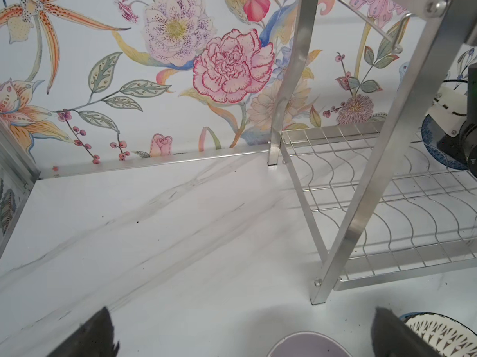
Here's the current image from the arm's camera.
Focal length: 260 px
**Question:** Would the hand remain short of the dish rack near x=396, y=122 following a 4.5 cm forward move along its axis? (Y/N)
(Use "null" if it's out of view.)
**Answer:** Y.

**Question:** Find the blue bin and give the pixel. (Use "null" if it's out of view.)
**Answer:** null

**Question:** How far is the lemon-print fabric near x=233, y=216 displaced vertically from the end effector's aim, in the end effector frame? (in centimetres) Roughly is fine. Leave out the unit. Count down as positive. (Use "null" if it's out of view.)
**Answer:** null

